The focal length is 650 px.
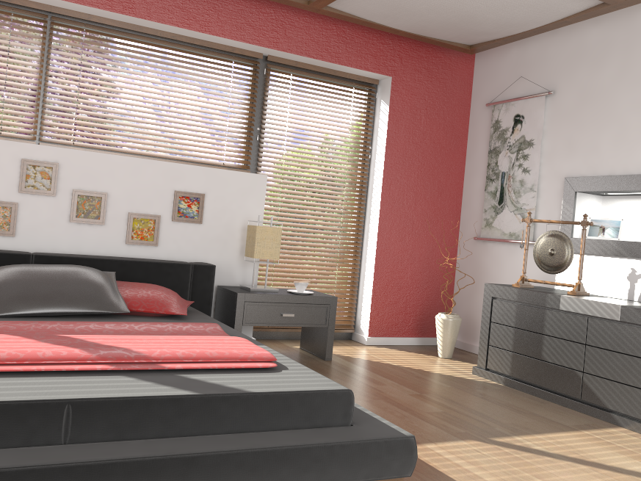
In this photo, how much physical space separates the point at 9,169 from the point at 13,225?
32 cm

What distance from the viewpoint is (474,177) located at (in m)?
5.31

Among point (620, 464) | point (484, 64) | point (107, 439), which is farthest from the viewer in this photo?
point (484, 64)

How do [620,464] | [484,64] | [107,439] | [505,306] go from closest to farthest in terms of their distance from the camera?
[107,439] → [620,464] → [505,306] → [484,64]

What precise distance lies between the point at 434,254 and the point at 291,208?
1254mm

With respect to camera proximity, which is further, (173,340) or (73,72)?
(73,72)

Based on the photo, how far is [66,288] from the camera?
324 cm

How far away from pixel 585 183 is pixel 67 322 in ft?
10.8

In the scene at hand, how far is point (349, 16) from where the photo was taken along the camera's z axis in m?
4.52

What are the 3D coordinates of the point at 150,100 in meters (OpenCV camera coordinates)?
(-1.17, -0.96, 4.47)

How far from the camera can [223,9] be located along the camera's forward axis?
4.42 metres

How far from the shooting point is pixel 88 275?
3364mm

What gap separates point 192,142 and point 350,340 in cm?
199

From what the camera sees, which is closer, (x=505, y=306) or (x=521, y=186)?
(x=505, y=306)

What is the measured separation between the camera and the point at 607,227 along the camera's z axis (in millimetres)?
4261

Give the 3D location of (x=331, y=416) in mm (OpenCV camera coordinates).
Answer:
(38, 593, 2213)

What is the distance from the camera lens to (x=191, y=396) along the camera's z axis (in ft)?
6.56

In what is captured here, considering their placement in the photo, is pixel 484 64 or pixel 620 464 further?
pixel 484 64

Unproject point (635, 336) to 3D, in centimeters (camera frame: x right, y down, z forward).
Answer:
(159, 48, 326)

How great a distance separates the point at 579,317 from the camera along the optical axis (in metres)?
3.58

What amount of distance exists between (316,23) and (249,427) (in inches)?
136

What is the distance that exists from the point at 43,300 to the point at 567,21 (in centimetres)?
357

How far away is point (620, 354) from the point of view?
3.33 metres
